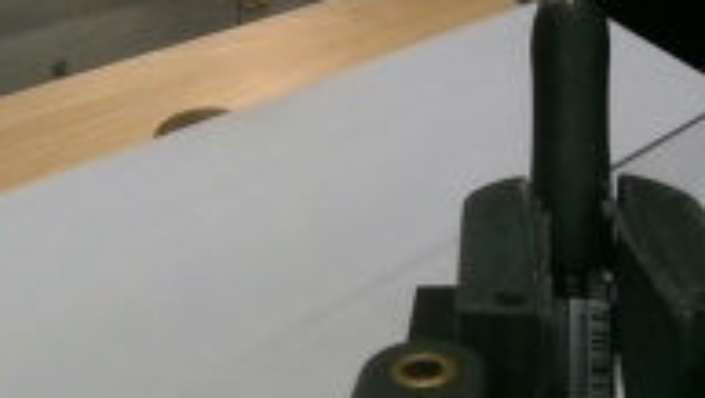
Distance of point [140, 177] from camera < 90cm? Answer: yes
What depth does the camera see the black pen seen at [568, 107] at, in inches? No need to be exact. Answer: The black pen seen at [568, 107] sits 4in from the camera.
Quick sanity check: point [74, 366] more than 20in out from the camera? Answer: no
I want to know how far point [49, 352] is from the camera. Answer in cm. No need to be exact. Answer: The range from the camera to point [49, 352] is 29cm.
